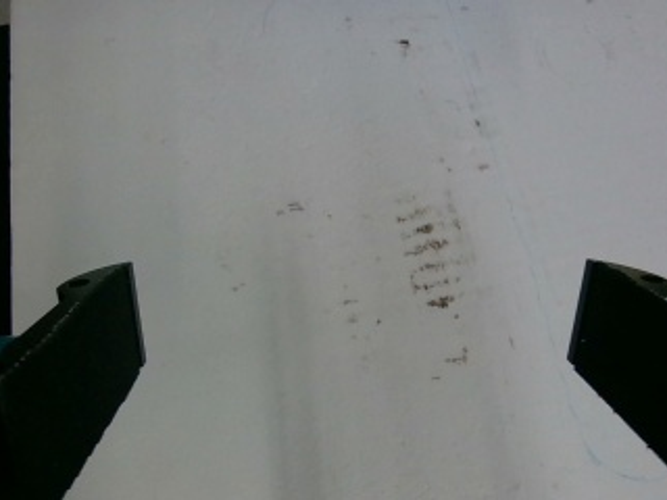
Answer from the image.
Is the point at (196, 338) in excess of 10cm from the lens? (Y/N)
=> Y
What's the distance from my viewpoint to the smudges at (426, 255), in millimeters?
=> 280mm
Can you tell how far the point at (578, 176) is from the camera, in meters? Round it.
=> 0.31m
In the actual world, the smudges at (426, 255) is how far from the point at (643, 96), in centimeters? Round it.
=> 21cm
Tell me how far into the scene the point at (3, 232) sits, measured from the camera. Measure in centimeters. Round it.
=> 33cm
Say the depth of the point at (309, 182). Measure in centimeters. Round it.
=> 28cm
